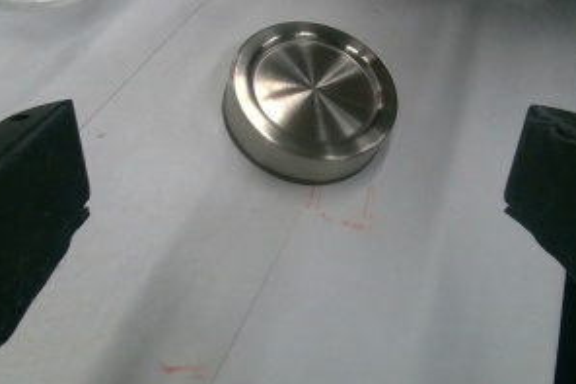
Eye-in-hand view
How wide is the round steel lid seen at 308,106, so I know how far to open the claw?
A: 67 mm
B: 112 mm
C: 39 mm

A

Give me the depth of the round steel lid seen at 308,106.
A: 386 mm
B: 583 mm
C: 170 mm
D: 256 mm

C

